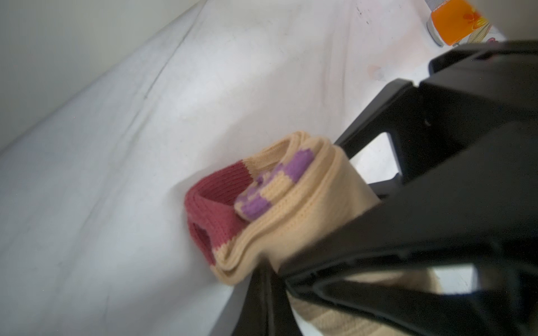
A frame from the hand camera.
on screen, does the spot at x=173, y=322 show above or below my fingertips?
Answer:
below
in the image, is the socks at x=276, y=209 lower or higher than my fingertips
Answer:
higher
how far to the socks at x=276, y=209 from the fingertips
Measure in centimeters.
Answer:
4.4 cm
